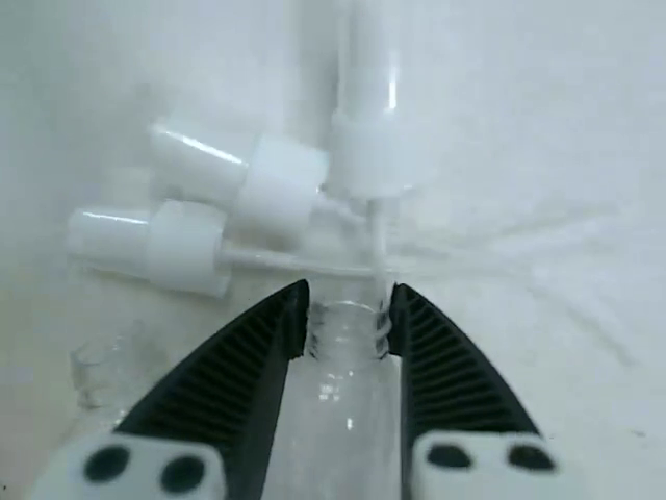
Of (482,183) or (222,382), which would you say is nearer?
(222,382)

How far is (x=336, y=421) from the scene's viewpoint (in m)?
0.154

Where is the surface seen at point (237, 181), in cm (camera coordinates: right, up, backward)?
(-3.0, 1.9, -13.3)

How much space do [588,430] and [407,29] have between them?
0.139 metres

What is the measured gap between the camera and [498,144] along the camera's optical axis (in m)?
0.135

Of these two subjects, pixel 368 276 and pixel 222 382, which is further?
pixel 368 276

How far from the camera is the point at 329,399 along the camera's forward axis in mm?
151

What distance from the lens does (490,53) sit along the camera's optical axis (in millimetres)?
128

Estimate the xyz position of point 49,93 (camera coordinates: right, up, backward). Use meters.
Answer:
(-0.085, 0.045, -0.136)

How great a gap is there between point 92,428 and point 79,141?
9.7 cm

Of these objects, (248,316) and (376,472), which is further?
(376,472)

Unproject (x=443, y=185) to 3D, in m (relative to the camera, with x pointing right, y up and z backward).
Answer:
(0.030, 0.019, -0.138)

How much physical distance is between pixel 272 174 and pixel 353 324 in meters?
0.049

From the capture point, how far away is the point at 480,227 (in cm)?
14.1

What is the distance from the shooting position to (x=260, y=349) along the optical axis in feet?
0.357

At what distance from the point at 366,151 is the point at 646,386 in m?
0.119

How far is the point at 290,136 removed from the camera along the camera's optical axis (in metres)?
0.135

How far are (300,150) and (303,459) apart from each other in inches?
4.01

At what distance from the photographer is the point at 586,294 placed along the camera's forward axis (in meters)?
0.145

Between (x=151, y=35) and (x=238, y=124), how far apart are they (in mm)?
33

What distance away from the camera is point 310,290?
146 mm
